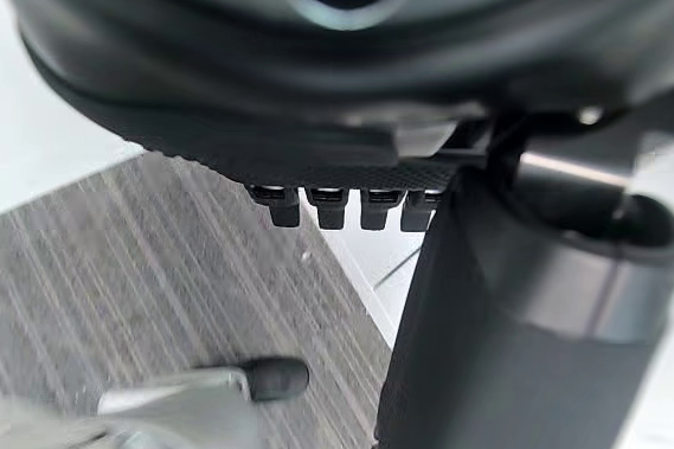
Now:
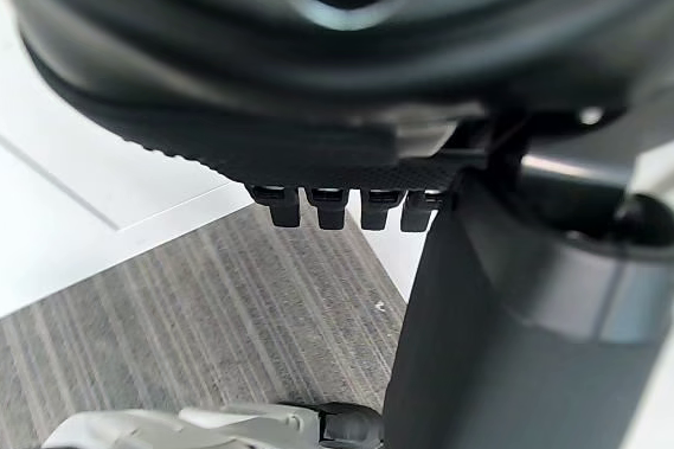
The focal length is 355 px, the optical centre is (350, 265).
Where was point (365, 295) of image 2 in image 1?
[291, 245]
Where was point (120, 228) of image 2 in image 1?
[1, 164]
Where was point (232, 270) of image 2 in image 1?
[142, 218]
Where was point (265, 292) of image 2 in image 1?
[181, 242]
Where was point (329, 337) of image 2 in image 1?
[252, 289]
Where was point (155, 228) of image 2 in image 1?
[45, 169]
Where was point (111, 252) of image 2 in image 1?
out of view
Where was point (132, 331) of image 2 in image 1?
[25, 286]
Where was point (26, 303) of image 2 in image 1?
out of view
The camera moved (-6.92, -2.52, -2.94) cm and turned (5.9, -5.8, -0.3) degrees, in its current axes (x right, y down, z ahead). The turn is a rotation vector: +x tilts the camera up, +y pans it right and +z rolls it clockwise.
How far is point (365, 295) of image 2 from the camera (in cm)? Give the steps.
Match in image 1: (291, 245)
Lens distortion: small
Without the rotation = (291, 245) rotated by (-5.9, 5.8, 0.3) degrees = (328, 281)
Parallax in x = 328 - 365 = -37 px
Pixels from centre = 328 - 350 = -22 px
Depth = (focal length * move right - pixels from centre * move ahead) / parallax = (355 * (-6.92) - (-22) * (-2.94)) / (-37) = (-2456.6 - 64.68) / (-37) = -2521.28 / (-37) = 68.1 cm
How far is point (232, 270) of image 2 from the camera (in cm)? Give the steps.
Match in image 1: (142, 218)
Lens distortion: small
Without the rotation = (142, 218) rotated by (-5.9, 5.8, 0.3) degrees = (189, 255)
Parallax in x = 189 - 232 = -43 px
Pixels from centre = 189 - 350 = -161 px
Depth = (focal length * move right - pixels from centre * move ahead) / parallax = (355 * (-6.92) - (-161) * (-2.94)) / (-43) = (-2456.6 - 473.34) / (-43) = -2929.94 / (-43) = 68.1 cm
